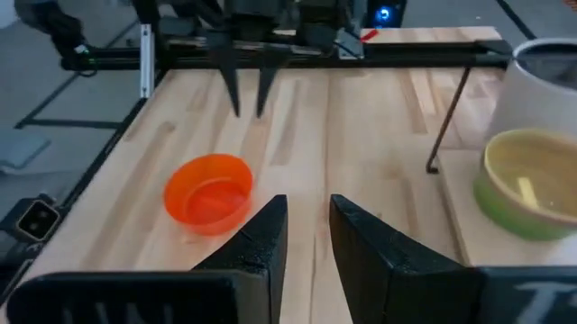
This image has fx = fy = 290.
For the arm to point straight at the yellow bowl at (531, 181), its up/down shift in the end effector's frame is 8.3 cm down.
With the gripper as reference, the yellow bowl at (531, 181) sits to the right.
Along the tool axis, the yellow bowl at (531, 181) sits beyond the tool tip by 21.4 cm.
